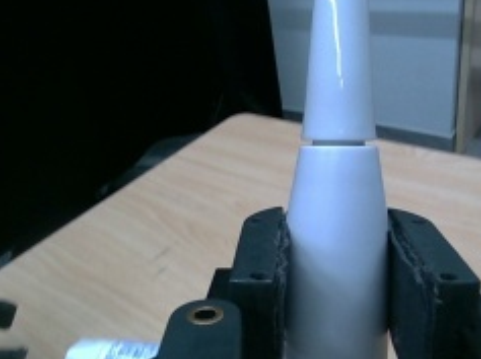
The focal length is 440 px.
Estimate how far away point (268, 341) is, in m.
0.075
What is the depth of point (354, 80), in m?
0.091
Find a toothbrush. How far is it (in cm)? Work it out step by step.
Location: (333, 248)
Edge pixels: (287, 216), (387, 218)
Apparent size = √((387 - 287)² + (218 - 216)²) = 100 px
Physical size ≈ 2.1 cm
Distance = focal length · physical size / apparent size = 440 · 2.1 / 100 = 9.2 cm
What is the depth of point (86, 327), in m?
0.381
